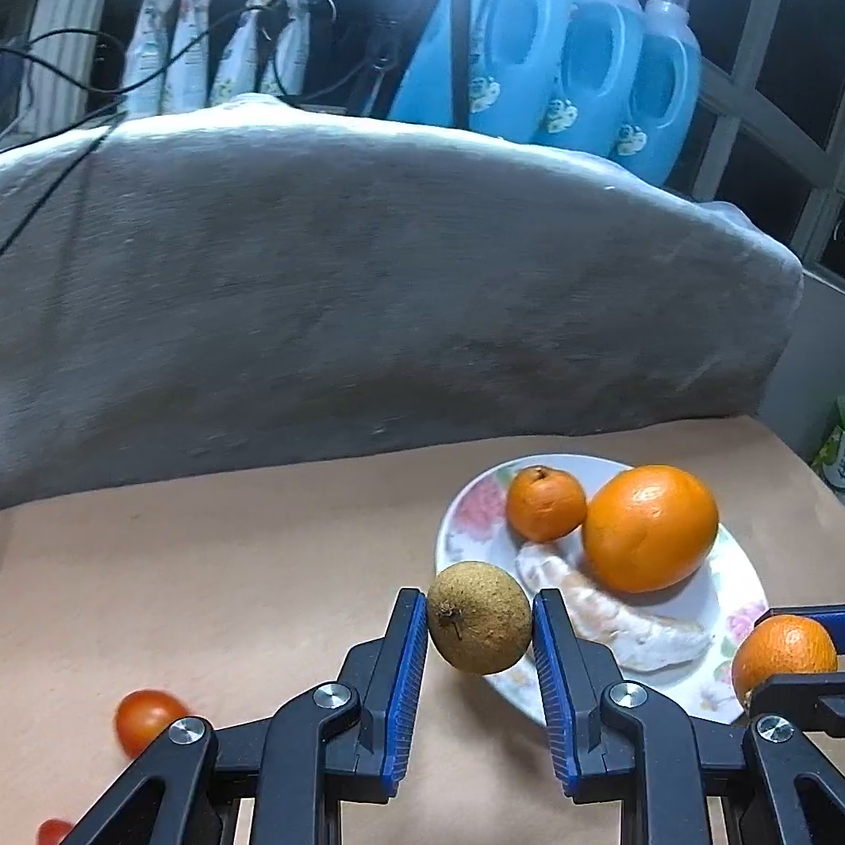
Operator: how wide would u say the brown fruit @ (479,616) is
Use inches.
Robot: 1.0 in
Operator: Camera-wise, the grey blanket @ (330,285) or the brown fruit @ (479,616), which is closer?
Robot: the brown fruit
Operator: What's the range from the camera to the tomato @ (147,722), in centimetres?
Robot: 12.5 cm
